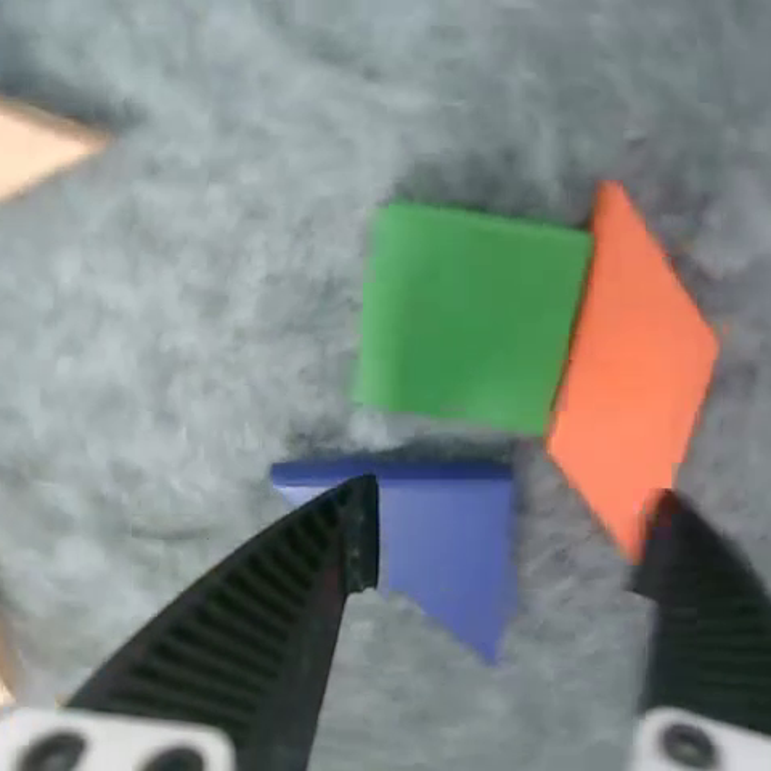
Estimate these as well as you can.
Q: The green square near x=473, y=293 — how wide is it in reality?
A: Approximately 1.4 in
